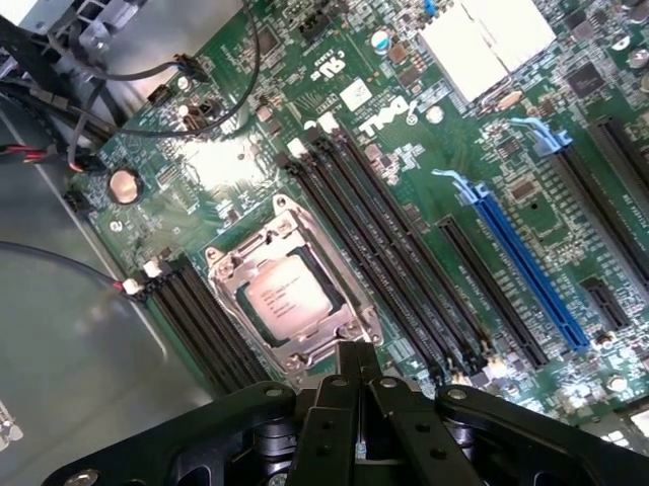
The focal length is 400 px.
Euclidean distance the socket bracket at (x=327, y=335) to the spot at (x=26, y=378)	15 cm
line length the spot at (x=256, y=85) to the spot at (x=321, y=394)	18 cm
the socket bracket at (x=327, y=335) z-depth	23 cm
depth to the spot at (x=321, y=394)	10 cm
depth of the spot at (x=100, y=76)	25 cm
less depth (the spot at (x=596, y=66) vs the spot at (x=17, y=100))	the spot at (x=596, y=66)
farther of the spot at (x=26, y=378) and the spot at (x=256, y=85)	the spot at (x=256, y=85)
